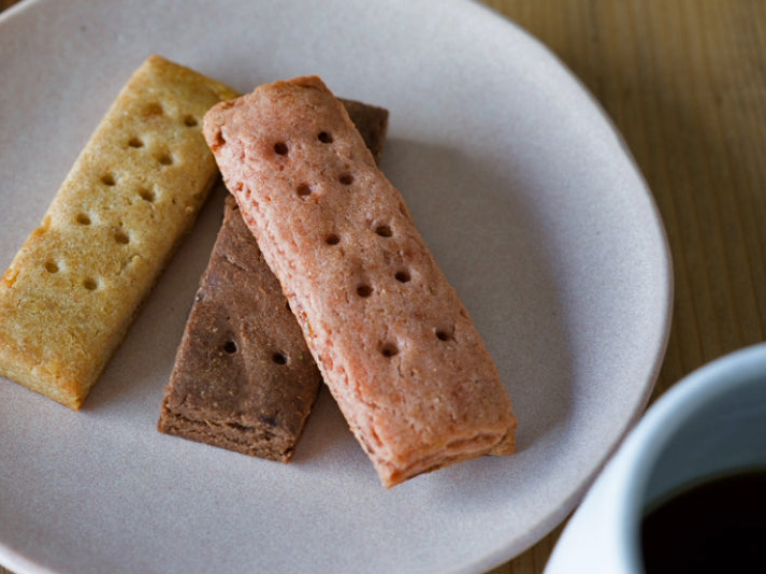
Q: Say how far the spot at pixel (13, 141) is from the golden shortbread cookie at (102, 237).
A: 0.04 m
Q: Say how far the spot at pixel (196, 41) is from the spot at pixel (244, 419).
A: 0.10 m
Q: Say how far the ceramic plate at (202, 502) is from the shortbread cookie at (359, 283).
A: 0.05 m
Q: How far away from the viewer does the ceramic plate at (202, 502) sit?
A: 0.31 m
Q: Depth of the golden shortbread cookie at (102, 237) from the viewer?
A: 0.34 m
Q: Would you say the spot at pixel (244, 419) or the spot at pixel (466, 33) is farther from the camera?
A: The spot at pixel (466, 33)
